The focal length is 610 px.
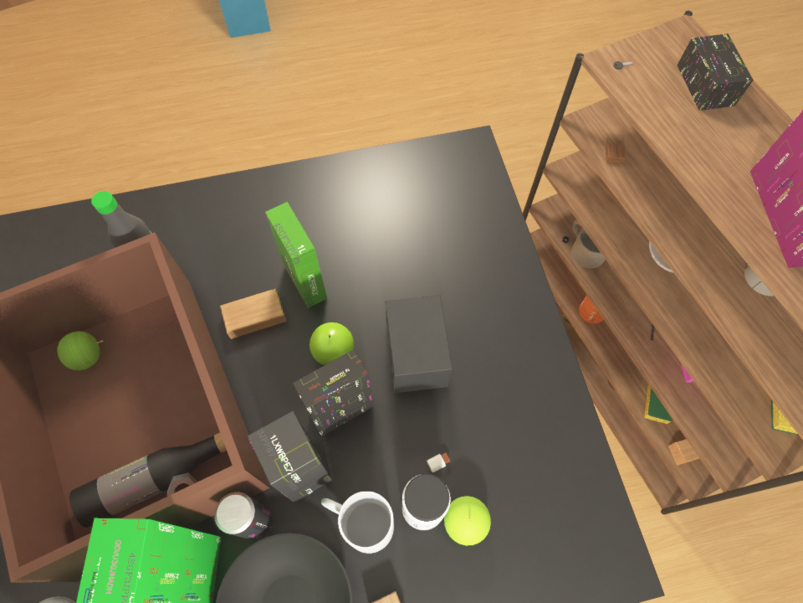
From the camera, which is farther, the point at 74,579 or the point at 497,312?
the point at 497,312

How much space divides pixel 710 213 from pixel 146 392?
1.003m

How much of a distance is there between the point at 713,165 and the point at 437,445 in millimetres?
699

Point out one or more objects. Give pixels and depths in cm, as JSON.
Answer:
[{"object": "block", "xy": [253, 313], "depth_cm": 103.9}, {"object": "bottle", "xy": [139, 480], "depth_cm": 89.3}]

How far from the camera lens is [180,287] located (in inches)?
37.41

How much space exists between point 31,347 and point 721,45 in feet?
4.381

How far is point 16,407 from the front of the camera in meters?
0.913

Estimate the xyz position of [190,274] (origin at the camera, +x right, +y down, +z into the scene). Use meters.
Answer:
(-0.383, -0.049, 1.104)

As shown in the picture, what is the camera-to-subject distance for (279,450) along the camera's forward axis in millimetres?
782

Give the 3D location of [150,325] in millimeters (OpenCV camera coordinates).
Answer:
(-437, 41, 1058)

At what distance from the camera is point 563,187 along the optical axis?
149.6cm

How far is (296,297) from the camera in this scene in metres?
1.085

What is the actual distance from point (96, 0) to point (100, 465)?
7.573 feet

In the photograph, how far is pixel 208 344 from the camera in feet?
3.229

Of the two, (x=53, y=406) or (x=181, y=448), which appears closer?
(x=181, y=448)

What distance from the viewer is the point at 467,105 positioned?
230.1 centimetres

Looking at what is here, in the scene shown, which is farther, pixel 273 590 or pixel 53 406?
pixel 53 406

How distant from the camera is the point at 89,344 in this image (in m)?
0.988
